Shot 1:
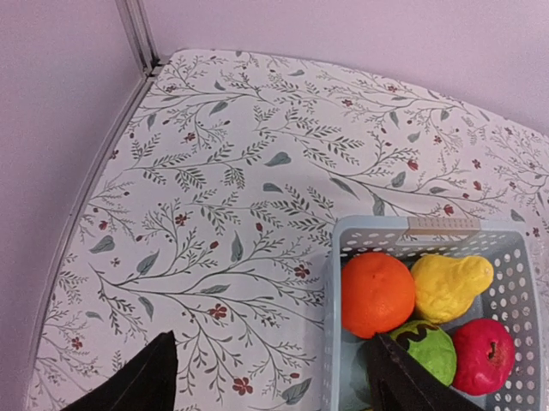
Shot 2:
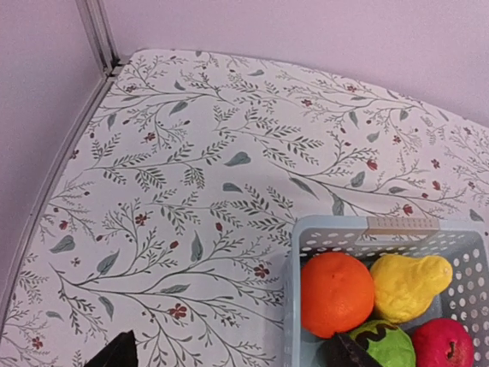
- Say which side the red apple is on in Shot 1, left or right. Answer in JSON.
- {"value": "right"}
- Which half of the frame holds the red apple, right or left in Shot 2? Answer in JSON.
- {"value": "right"}
